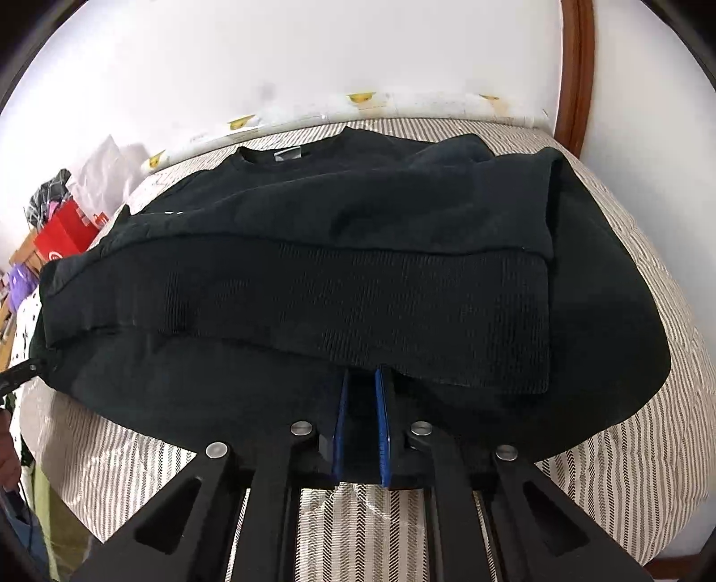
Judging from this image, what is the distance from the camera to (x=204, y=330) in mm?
145

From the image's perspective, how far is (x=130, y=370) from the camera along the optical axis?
0.144 meters

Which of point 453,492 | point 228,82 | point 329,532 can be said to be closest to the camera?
point 453,492

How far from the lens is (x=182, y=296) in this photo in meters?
0.143

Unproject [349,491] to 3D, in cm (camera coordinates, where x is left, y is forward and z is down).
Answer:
(0.6, 11.3, 9.2)

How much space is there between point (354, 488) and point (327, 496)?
0.047 feet

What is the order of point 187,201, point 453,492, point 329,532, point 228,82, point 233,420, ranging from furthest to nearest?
point 228,82 → point 187,201 → point 233,420 → point 329,532 → point 453,492

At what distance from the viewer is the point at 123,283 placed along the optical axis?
0.151 metres

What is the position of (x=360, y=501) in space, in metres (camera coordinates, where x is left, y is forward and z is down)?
(0.000, 0.109, 0.096)

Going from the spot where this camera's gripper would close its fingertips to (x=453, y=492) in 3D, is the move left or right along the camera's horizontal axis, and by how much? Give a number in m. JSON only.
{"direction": "right", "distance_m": 0.021}

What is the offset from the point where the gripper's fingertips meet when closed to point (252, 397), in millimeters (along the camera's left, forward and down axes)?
(58, 3, 13)

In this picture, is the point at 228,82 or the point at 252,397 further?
the point at 228,82

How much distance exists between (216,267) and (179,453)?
0.117 m

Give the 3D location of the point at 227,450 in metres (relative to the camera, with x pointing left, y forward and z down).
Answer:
(0.038, 0.063, 0.042)

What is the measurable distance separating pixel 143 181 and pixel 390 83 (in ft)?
1.977

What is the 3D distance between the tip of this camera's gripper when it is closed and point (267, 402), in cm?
5.1

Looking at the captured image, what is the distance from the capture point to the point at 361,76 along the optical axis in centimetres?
39.6

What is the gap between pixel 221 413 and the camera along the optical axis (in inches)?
5.03

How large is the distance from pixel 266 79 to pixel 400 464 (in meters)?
0.623

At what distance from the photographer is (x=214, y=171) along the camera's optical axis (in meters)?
0.329

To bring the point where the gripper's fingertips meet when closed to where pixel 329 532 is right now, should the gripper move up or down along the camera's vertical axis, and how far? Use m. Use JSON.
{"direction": "down", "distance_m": 0.076}

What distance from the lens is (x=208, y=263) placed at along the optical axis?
0.146m

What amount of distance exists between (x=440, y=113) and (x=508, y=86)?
0.183 m

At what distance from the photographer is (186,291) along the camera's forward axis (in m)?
0.143

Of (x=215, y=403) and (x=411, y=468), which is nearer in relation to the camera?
(x=411, y=468)

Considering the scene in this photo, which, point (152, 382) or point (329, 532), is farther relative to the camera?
point (152, 382)

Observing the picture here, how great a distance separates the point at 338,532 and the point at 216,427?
84mm
